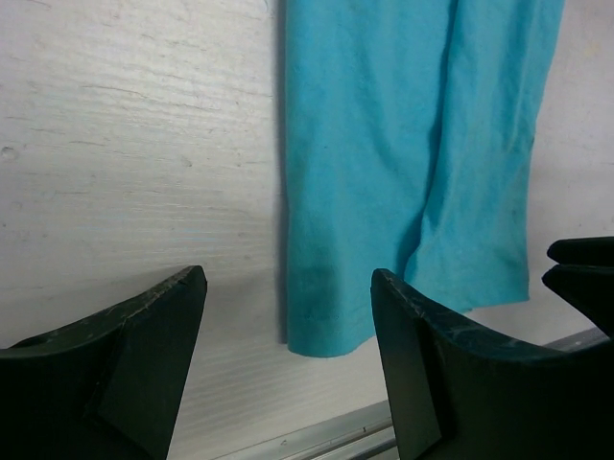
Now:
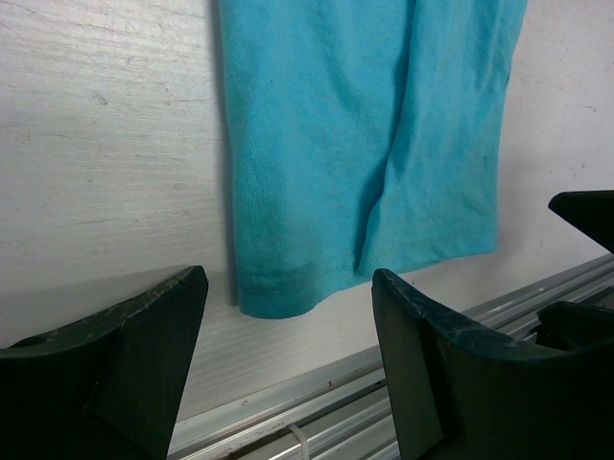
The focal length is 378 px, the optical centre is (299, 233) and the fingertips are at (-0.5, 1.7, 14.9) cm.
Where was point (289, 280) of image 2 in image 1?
[335, 322]
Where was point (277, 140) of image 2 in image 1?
[328, 196]
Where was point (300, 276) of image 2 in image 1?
[345, 318]
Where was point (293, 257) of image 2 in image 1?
[339, 301]
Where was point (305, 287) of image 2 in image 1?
[348, 329]
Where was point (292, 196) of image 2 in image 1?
[338, 245]
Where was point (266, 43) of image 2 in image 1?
[321, 116]
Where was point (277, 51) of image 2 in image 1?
[330, 122]
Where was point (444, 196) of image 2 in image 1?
[476, 248]
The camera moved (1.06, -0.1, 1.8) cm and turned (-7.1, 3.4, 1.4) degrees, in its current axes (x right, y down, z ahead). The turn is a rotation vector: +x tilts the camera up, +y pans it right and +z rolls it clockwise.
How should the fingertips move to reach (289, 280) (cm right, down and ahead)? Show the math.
Match in image 1: (335, 322)
Lens distortion: small
With the camera's turn undone = (335, 322) rotated by (7.1, -3.4, -1.4) degrees = (313, 273)
Shift in x = 313 - 289 = 24 px
Pixels from centre = 313 - 299 = 14 px
Depth = (focal length × move right - pixels from centre × move ahead) / shift = (378 × 1.06 - 14 × 1.8) / 24 = (400.68 - 25.2) / 24 = 375.48 / 24 = 15.6 cm
Right of the camera = (x - centre x) × depth / focal length = (289 - 299) × 15.6 / 378 = -0.4 cm
Down from the camera = (y - centre y) × depth / focal length = (280 - 233) × 15.6 / 378 = 1.9 cm
Offset = (right, down, depth) - fingertips = (-0.4, 1.9, 15.6) - (-0.5, 1.7, 14.9) = (0.1, 0.2, 0.7) cm
Would closing now pinch that exact spot? yes
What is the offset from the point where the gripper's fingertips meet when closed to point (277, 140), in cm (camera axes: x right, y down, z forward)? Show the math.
Match in image 1: (328, 196)
Lens distortion: small
With the camera's turn undone = (328, 196) rotated by (7.1, -3.4, -1.4) degrees = (304, 148)
Shift in x = 304 - 277 = 27 px
Pixels from centre = 304 - 299 = 5 px
Depth = (focal length × move right - pixels from centre × move ahead) / shift = (378 × 1.06 - 5 × 1.8) / 27 = (400.68 - 9) / 27 = 391.68 / 27 = 14.5 cm
Right of the camera = (x - centre x) × depth / focal length = (277 - 299) × 14.5 / 378 = -0.8 cm
Down from the camera = (y - centre y) × depth / focal length = (140 - 233) × 14.5 / 378 = -3.6 cm
Offset = (right, down, depth) - fingertips = (-0.8, -3.6, 14.5) - (-0.5, 1.7, 14.9) = (-0.3, -5.3, -0.4) cm
Would closing now pinch that exact spot? no
